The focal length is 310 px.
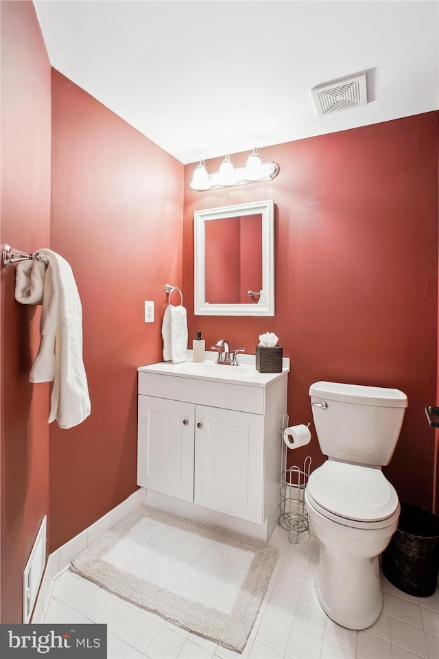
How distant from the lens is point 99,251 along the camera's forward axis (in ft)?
5.32

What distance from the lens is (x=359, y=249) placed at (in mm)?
1812

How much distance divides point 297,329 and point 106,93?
163cm

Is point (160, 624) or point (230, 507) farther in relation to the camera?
point (230, 507)

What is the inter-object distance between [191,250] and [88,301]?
0.97 meters

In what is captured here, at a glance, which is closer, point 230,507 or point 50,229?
point 50,229

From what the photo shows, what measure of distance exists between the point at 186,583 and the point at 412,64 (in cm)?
248

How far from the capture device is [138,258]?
190 centimetres

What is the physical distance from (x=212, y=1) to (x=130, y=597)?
2313mm

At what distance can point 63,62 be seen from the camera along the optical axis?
1.38 metres

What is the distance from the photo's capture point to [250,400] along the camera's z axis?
158cm

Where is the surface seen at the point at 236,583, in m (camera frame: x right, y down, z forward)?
(0.08, 1.13, 1.40)

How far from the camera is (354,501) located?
1.25 m

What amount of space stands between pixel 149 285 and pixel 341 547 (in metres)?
1.65

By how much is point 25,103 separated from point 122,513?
6.44ft

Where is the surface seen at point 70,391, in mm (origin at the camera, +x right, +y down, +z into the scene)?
(-487, 204, 1031)

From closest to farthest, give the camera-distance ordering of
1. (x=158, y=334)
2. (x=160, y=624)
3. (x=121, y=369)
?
(x=160, y=624) → (x=121, y=369) → (x=158, y=334)

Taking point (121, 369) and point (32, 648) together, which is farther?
point (121, 369)

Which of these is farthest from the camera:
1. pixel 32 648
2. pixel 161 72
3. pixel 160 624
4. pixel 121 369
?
pixel 121 369

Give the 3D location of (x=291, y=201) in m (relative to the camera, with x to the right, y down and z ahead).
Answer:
(0.46, -0.81, 1.98)

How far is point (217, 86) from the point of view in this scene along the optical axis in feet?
5.01

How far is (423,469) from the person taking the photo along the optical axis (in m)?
1.68

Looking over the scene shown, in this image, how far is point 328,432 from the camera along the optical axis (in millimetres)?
1633
